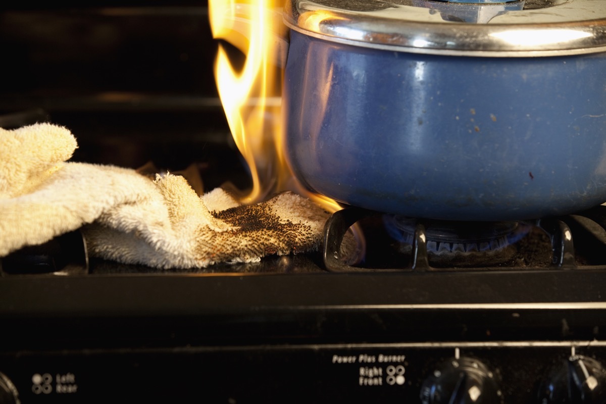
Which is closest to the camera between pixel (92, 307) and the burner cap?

For pixel (92, 307) versus the burner cap, closer to the camera is pixel (92, 307).

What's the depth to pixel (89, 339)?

From the lens, pixel (89, 339) is about 19.5 in away.

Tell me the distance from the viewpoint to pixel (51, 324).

Seen from the camera, pixel (51, 324) lies at a depth of 19.3 in.

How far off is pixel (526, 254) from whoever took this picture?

From the lens, pixel (526, 254) is about 23.0 in away.

